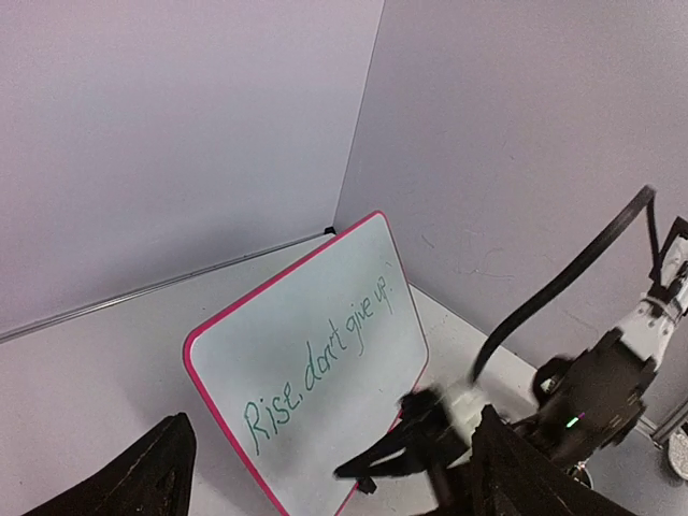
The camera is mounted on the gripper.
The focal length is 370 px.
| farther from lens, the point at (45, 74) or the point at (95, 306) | point at (95, 306) |
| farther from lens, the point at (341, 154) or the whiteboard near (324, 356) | point at (341, 154) |
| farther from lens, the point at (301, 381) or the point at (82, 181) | point at (82, 181) |
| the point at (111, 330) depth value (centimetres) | 57.6 |
